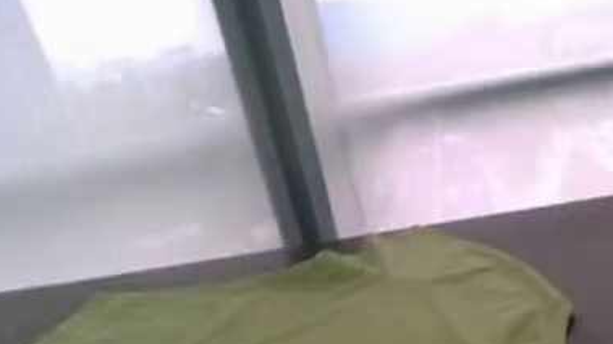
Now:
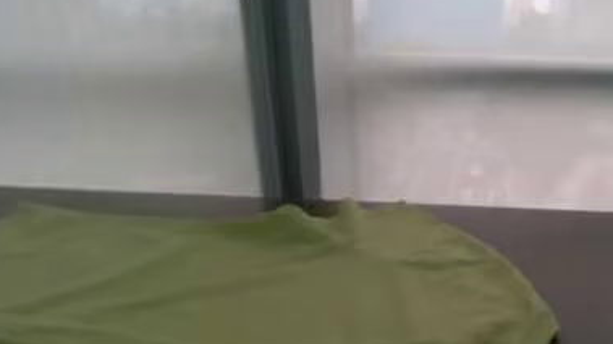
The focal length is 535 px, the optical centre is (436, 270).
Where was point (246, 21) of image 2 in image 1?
[241, 94]
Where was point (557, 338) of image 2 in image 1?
[573, 317]
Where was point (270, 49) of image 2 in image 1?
[267, 113]
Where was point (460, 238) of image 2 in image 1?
[472, 248]
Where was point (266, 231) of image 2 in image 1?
[308, 277]
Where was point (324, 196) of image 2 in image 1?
[340, 233]
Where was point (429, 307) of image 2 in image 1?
[464, 313]
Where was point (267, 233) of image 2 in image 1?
[309, 278]
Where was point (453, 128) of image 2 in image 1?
[441, 148]
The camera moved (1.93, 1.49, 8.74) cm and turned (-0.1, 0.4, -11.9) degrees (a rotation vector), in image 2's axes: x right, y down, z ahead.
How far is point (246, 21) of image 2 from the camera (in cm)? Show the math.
In image 1: (241, 94)
Lens distortion: small
With the camera's turn undone = (241, 94) rotated by (0.1, -0.4, 11.9) degrees = (277, 56)
Parallax in y = 56 − 21 = 35 px
Pixels from centre = 56 − 270 = -214 px
Depth = (focal length × move down − pixels from centre × move ahead) / parallax = (535 × 1.49 − (-214) × 8.74) / 35 = (797.15 − (-1870.36)) / 35 = 2667.51 / 35 = 76.2 cm
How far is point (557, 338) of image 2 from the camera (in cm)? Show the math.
In image 1: (573, 317)
Lens distortion: small
With the camera's turn undone = (573, 317) rotated by (0.1, -0.4, 11.9) degrees = (557, 343)
Parallax in y = 343 − 338 = 5 px, too small to triangulate
Estimated depth ≈ 38.6 cm
